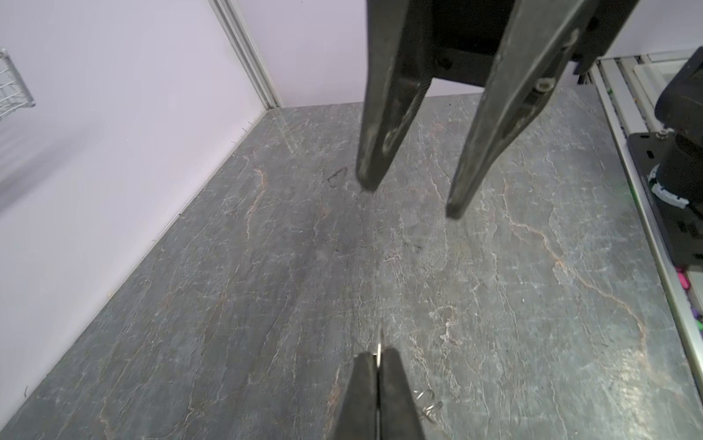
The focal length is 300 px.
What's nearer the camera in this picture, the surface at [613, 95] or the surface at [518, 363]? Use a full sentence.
Of the surface at [613, 95] and the surface at [518, 363], the one in front from the camera's view is the surface at [518, 363].
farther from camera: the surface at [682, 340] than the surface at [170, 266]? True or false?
false
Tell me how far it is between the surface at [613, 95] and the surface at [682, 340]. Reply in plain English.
Straight-line distance, the surface at [613, 95] to the surface at [682, 340]: 37.4 cm.
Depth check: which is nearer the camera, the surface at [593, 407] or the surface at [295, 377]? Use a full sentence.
Between the surface at [593, 407] and the surface at [295, 377], the one closer to the camera is the surface at [593, 407].
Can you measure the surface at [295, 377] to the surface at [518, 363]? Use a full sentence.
As the crow flies, the surface at [295, 377] to the surface at [518, 363] is 22.3 cm.
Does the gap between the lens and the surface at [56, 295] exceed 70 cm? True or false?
false
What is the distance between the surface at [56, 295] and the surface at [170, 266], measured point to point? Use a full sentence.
The straight-line distance between the surface at [56, 295] and the surface at [170, 266] is 14.6 cm.
